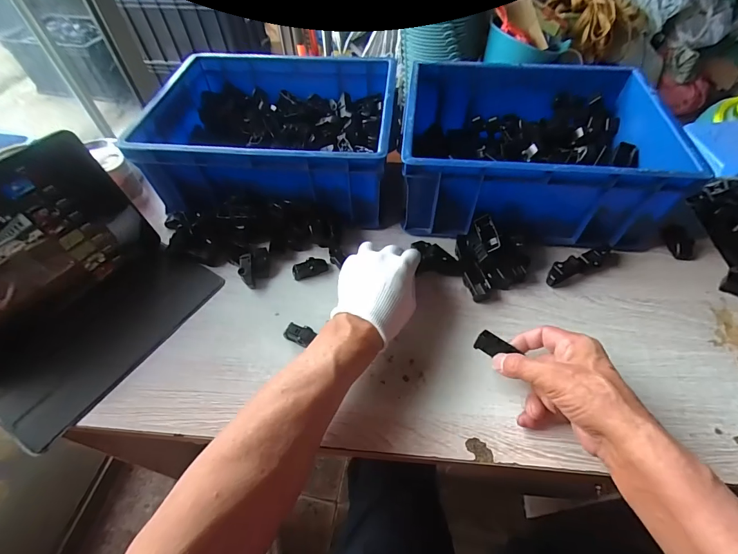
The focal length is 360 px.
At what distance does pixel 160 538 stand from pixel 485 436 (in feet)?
0.915

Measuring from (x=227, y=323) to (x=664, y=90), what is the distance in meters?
2.494

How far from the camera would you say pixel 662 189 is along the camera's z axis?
1.339 ft

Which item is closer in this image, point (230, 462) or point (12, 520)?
point (230, 462)

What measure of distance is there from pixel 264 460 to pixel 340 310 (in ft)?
0.532

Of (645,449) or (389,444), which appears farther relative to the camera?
(389,444)

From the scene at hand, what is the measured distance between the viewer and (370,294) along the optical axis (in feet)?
1.250

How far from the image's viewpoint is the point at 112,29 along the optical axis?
2.623 ft

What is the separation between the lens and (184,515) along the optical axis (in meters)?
0.229

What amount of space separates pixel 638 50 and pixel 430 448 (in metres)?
2.228

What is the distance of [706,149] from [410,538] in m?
1.403

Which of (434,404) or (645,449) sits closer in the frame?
(645,449)

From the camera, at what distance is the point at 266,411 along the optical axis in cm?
29.2

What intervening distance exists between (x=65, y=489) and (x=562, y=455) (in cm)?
134.5

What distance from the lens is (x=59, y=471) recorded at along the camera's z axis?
100.4cm

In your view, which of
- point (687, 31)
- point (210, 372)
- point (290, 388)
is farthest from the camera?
point (687, 31)

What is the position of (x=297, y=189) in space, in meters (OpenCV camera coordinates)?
(-0.095, -0.118, 0.483)

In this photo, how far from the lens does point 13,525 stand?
3.034ft

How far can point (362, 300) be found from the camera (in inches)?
14.96

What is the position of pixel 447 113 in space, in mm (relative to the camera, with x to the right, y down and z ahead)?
(132, -276, 610)

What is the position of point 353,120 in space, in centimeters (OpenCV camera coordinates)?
(-2.5, -24.6, 56.6)

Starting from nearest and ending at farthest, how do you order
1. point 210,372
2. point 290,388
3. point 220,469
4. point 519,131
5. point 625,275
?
1. point 220,469
2. point 290,388
3. point 210,372
4. point 625,275
5. point 519,131

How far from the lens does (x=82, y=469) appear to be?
107.7cm
